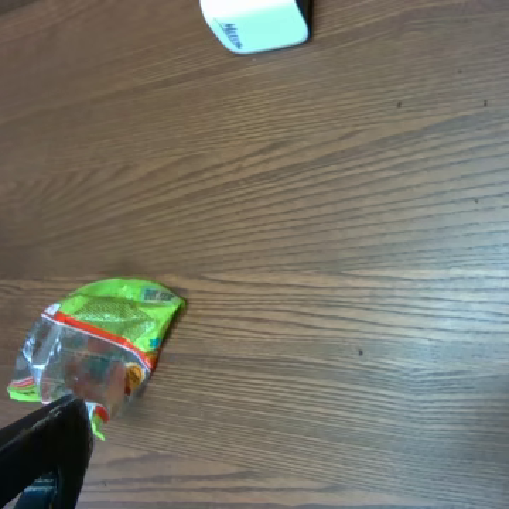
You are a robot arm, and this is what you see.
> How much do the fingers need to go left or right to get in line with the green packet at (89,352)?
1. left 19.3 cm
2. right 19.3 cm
1. left 19.3 cm
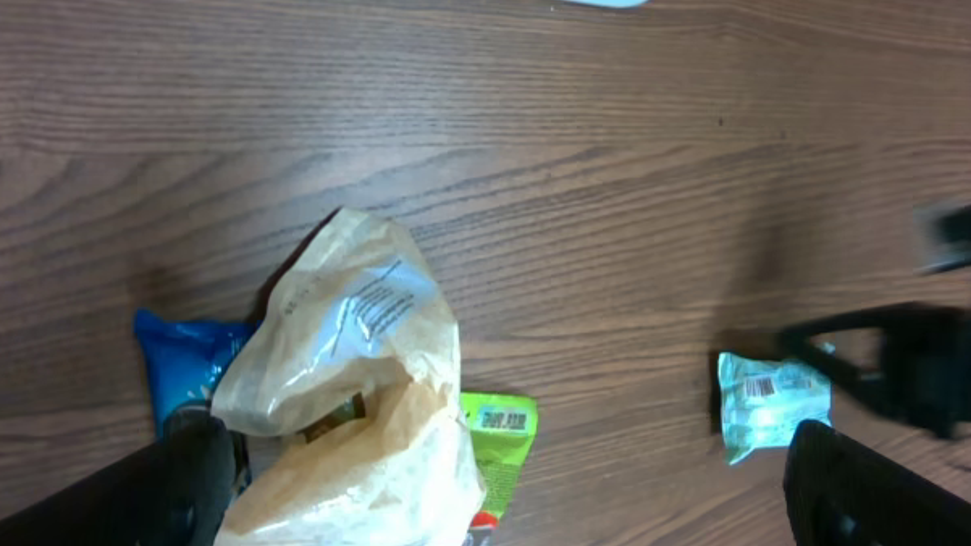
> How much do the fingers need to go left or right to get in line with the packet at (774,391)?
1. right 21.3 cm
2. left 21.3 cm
1. right 21.3 cm
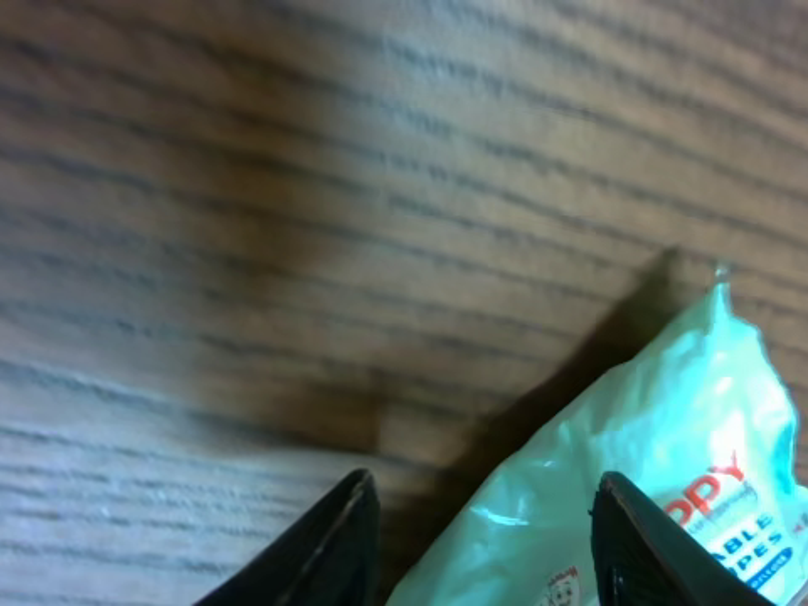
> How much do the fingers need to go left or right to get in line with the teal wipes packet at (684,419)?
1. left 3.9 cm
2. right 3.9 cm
2. right 3.9 cm
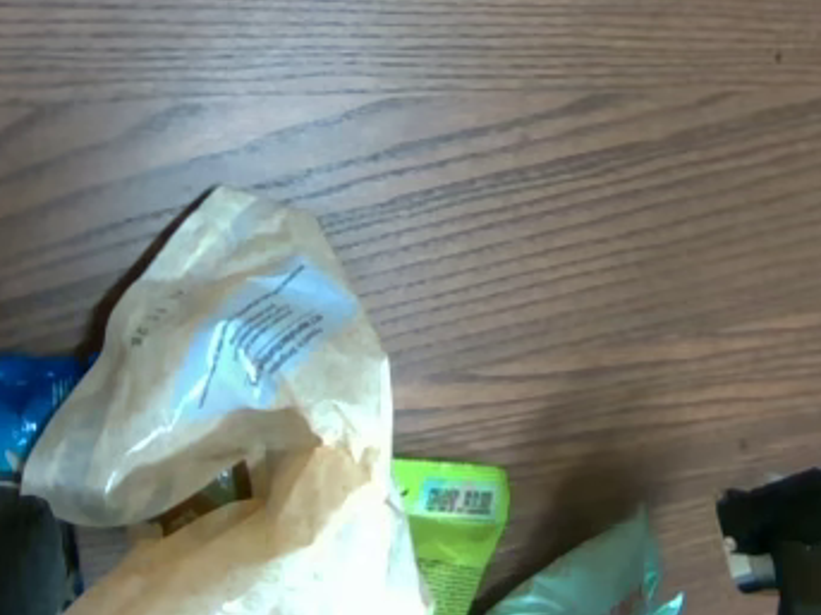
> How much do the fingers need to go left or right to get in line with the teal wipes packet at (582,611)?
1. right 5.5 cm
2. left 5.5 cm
1. right 5.5 cm
